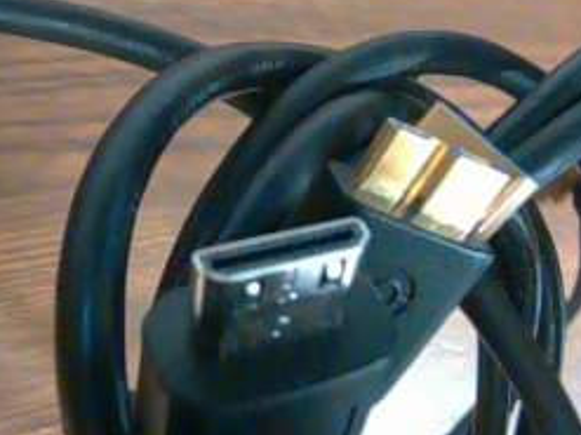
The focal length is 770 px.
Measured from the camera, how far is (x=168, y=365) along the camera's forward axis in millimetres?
62

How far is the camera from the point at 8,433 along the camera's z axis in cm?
20.0

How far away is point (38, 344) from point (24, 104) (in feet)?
0.220

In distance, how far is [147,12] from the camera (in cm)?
23.5

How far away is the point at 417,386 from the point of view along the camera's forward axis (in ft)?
0.950

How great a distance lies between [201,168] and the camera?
242 mm

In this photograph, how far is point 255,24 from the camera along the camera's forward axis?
10.19 inches

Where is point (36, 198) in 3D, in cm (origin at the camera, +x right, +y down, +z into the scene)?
(-7.1, -0.5, 20.9)

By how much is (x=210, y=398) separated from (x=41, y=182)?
0.163m

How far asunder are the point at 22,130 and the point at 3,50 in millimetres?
23

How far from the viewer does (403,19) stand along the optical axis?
11.93 inches

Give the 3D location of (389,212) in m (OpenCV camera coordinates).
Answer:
(0.011, -0.001, 0.088)

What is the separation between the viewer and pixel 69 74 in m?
0.217

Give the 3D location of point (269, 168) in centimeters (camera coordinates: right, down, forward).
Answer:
(-0.3, -0.6, 8.8)

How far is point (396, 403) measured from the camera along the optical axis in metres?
0.282
